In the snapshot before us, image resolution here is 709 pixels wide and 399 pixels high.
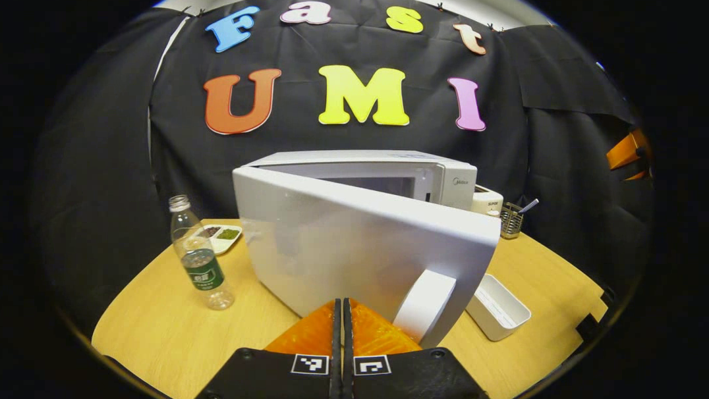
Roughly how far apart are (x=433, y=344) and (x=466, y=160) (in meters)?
0.883

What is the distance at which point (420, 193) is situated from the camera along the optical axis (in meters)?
0.359

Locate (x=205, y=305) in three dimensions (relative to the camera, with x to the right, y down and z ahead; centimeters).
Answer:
(-26.7, 21.5, 26.1)

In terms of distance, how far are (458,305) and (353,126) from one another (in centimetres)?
75.1

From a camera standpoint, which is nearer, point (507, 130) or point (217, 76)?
point (217, 76)

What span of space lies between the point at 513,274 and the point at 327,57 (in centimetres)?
99.6

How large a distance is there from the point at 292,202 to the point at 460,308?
0.169 metres

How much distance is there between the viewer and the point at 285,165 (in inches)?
12.23

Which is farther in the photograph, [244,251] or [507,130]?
[507,130]

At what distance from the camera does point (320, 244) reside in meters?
0.174

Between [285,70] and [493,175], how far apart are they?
40.63 inches

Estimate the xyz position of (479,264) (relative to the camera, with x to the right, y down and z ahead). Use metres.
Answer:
(0.070, 0.040, 0.098)

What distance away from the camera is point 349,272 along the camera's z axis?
0.160 metres

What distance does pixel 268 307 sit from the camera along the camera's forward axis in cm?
29.4

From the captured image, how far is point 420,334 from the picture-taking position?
3.66 inches

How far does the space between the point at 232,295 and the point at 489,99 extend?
1.219 meters

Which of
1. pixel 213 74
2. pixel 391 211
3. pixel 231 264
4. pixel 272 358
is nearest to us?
pixel 272 358

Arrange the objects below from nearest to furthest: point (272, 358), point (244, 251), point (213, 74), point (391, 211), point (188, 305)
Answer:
point (272, 358), point (391, 211), point (188, 305), point (244, 251), point (213, 74)

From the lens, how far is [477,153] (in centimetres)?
81.7

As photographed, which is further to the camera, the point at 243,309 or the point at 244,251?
the point at 244,251

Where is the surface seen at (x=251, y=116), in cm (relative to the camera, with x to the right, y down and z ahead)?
(-37.0, -34.9, 64.4)

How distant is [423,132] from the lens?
0.790 m

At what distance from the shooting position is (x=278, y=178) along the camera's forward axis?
0.677 feet
